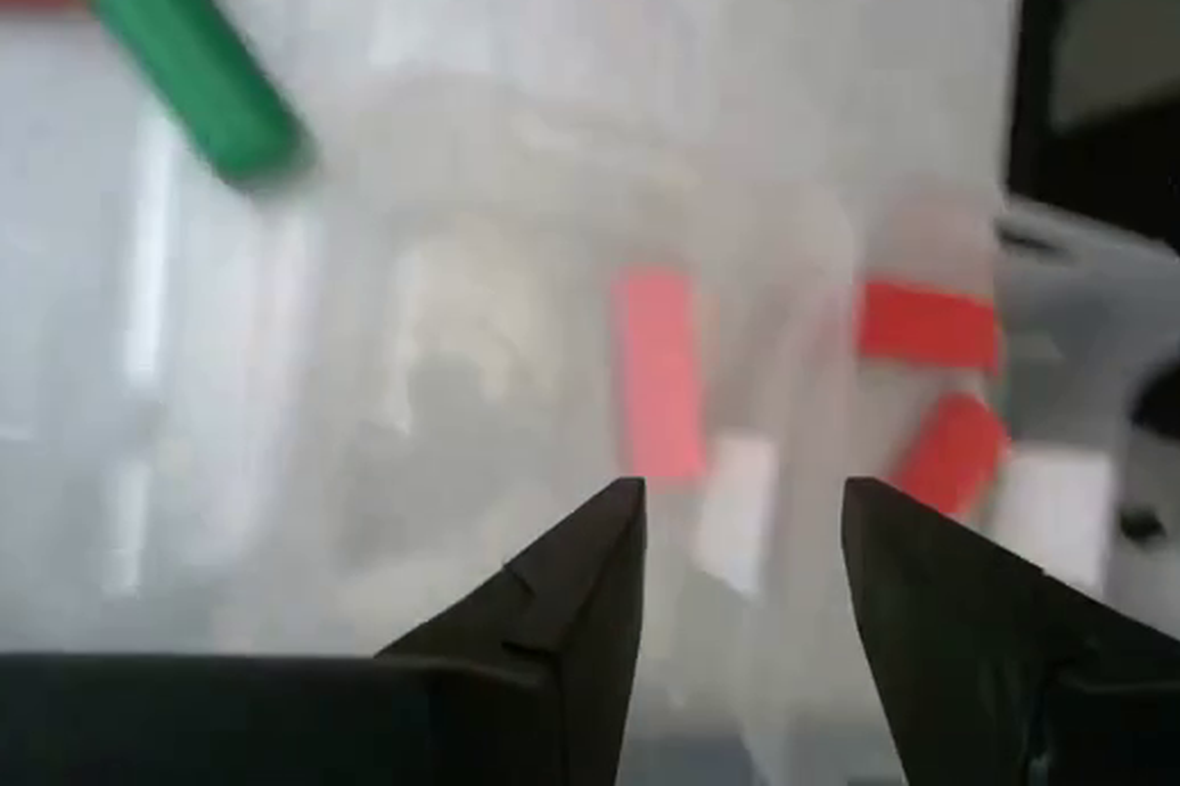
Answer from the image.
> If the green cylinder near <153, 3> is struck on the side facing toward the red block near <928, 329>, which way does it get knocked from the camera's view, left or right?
Left
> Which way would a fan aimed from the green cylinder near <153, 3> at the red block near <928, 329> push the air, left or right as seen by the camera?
Right
